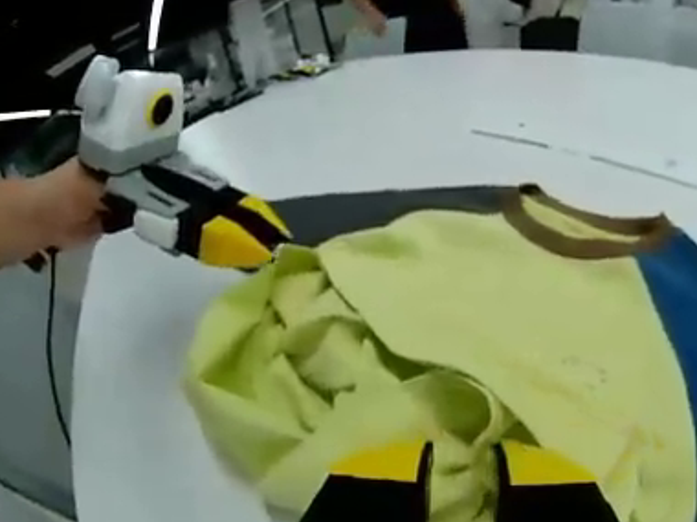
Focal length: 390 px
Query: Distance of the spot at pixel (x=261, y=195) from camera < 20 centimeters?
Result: Nope.
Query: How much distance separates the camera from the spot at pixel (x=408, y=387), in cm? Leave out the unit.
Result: 16.2
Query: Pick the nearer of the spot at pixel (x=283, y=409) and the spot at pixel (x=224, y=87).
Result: spot at pixel (x=283, y=409)
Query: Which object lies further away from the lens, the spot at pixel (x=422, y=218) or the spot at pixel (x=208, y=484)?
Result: spot at pixel (x=422, y=218)
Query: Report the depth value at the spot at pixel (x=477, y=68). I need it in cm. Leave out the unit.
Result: 76.7
